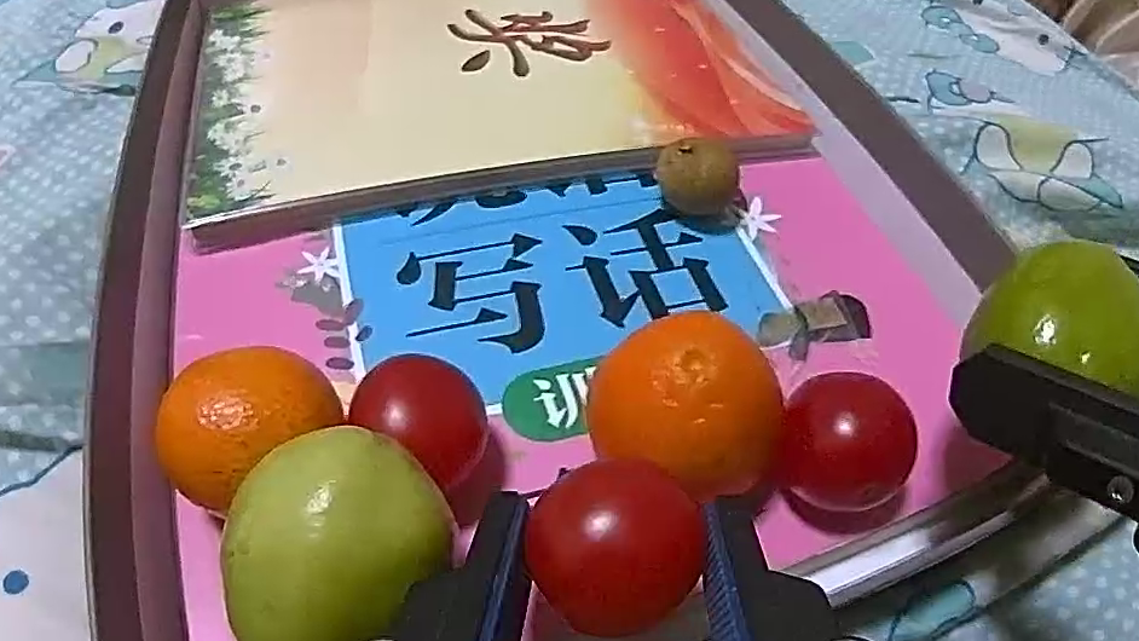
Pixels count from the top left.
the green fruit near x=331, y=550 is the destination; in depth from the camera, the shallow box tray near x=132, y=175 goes closer
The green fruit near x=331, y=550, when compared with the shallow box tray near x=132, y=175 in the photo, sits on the right.
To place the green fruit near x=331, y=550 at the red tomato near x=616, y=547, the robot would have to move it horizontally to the right in the image.
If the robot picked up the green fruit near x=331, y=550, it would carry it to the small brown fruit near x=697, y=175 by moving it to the right in the frame.
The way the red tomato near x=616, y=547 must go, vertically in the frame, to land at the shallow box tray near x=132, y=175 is up.
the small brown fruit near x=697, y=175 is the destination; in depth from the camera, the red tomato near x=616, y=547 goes farther
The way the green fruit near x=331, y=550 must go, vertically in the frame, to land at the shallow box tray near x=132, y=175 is up.
